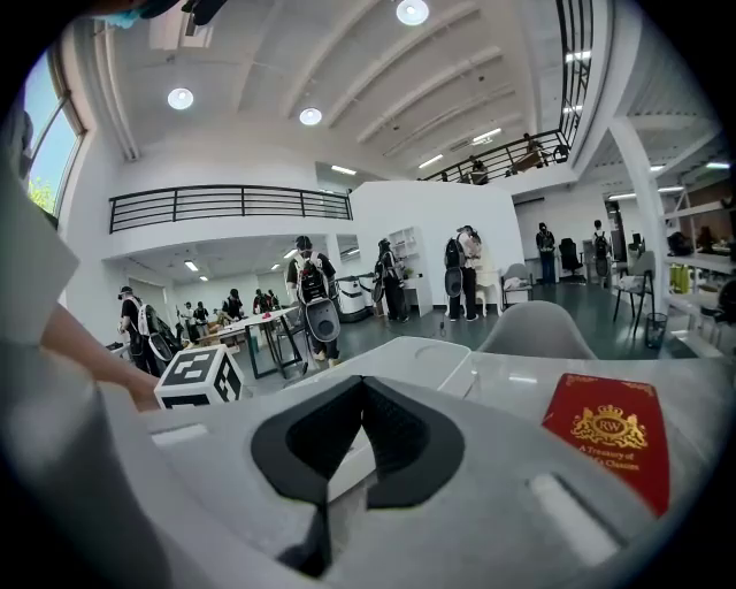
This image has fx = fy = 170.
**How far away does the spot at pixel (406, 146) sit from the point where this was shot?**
about 190.1 in

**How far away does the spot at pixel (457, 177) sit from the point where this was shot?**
about 153.7 in

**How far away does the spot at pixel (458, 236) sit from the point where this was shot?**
about 102.3 in

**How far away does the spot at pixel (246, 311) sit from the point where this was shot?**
about 203.8 in

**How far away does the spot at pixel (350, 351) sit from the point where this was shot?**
about 92.4 in

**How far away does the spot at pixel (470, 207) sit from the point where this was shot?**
about 104.2 in

